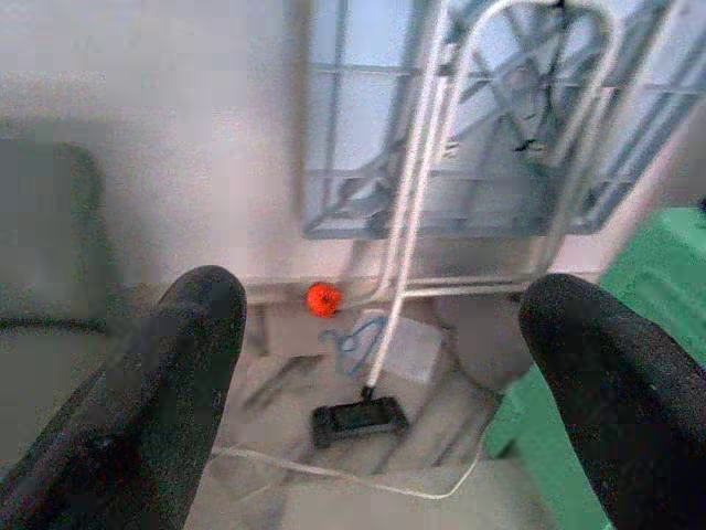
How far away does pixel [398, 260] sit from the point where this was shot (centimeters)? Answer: Roughly 102.3 centimeters from the viewpoint.
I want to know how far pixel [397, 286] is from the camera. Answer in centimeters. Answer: Close to 97.9 centimeters.
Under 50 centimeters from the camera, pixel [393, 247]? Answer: no
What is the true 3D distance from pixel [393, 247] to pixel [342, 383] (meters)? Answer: Looks like 0.334 meters.
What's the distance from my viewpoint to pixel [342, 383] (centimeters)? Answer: The camera is 102.4 centimeters from pixel [342, 383].
